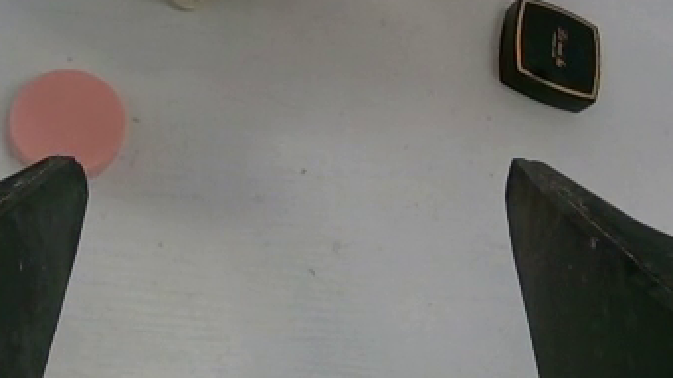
Tell me how far into the scene the black-gold compact sits, measured from the camera. Use inches. Leave out the unit.
=> 19.8
Width across the black-gold compact, please. Use inches. Leave out the unit.
=> 2.8
